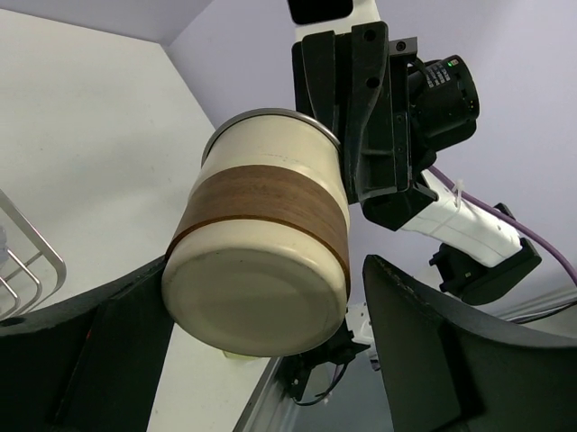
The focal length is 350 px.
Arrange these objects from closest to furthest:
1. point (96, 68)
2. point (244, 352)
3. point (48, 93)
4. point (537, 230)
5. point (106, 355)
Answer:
1. point (106, 355)
2. point (244, 352)
3. point (48, 93)
4. point (96, 68)
5. point (537, 230)

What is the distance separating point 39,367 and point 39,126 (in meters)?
0.527

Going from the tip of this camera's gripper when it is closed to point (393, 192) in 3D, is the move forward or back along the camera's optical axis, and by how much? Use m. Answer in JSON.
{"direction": "forward", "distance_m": 0.064}

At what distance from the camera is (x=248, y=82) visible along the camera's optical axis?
86.9cm

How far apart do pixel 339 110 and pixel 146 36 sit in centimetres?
79.0

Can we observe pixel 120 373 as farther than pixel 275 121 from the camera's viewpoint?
No

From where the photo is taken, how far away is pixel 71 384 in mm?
73

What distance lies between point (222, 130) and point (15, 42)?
55.0cm

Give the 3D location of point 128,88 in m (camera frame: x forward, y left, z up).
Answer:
(0.672, 0.305, 0.249)

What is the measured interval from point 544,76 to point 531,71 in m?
0.027

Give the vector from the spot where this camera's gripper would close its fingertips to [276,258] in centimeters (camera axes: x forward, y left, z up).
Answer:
(-4.7, -0.3, 0.6)

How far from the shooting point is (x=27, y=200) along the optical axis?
415 millimetres

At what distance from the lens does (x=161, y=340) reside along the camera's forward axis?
0.124 meters

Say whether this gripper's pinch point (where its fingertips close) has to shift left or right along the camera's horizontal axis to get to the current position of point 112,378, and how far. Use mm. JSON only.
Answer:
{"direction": "left", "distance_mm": 39}

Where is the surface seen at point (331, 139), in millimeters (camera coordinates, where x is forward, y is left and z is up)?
(164, -20, 36)

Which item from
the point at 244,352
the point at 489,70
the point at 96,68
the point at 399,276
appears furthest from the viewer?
the point at 489,70

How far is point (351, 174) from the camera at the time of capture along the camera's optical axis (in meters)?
0.153

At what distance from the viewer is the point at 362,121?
0.176 meters

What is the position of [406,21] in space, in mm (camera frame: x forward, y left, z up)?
(729, -248, 412)

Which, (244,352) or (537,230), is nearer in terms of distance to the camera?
(244,352)

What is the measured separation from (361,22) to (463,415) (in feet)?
0.763

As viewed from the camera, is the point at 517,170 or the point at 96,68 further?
the point at 517,170

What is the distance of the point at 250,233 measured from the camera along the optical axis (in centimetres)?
10.3

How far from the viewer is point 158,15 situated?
2.478ft

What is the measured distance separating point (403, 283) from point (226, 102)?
2.870ft

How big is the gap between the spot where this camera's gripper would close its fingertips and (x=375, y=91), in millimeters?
109

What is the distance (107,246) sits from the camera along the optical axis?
0.476 metres
